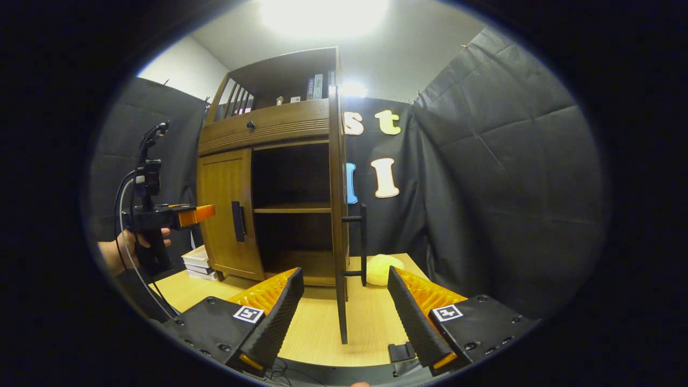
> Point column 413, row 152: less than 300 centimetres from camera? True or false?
True
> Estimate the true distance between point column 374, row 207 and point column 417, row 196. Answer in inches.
That's roughly 14.7 inches.
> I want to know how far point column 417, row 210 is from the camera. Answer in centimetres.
Its depth is about 131.5 centimetres.
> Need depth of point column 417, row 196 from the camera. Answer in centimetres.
It's roughly 133.5 centimetres from the lens.
